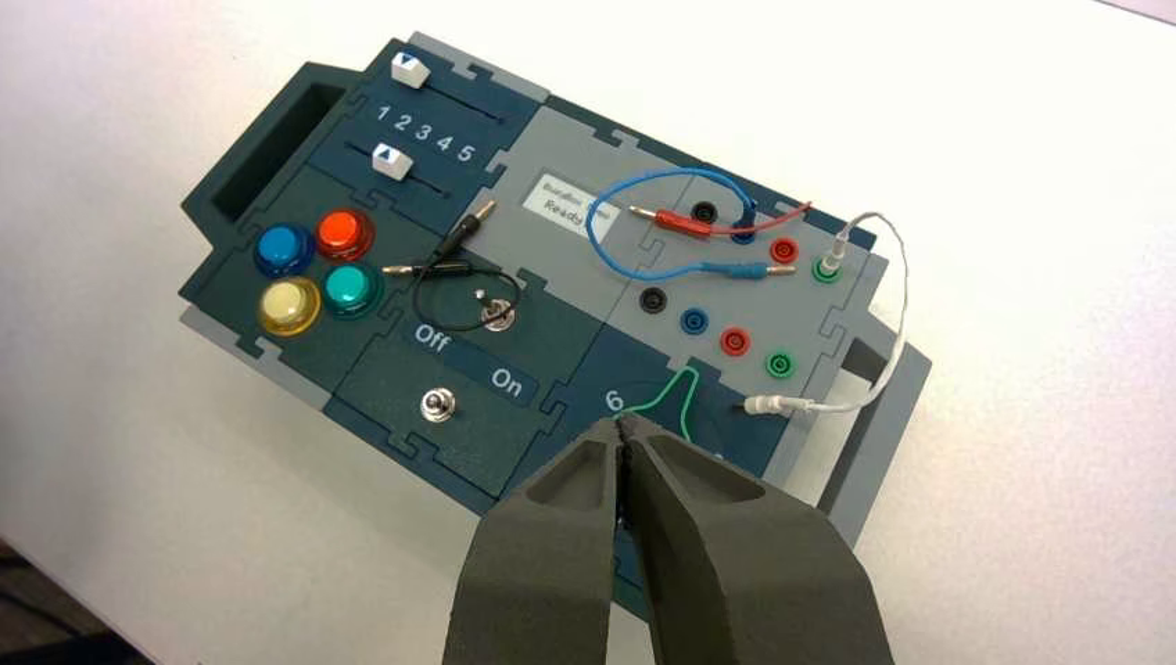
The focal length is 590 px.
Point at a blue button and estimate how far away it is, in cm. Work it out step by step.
Location: (283, 255)
Edges: (255, 250), (312, 250)
Size in pixels = 312 − 255 = 57 px
Physical size ≈ 2.9 cm
Distance from the camera = focal length × physical size / size in pixels = 590 × 2.9 / 57 = 30.0 cm
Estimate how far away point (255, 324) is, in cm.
30.6
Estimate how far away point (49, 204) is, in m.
0.444
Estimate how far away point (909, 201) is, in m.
0.399
